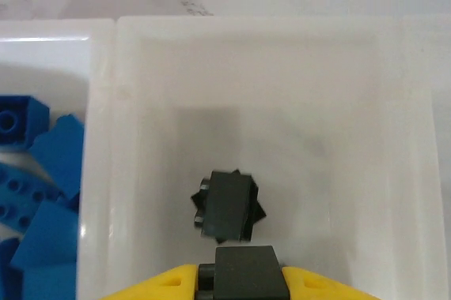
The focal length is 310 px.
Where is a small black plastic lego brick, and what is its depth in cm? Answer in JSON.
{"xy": [229, 209], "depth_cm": 14.1}
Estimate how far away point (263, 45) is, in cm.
13.3
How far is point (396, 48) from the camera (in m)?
0.129
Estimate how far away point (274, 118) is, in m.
0.200
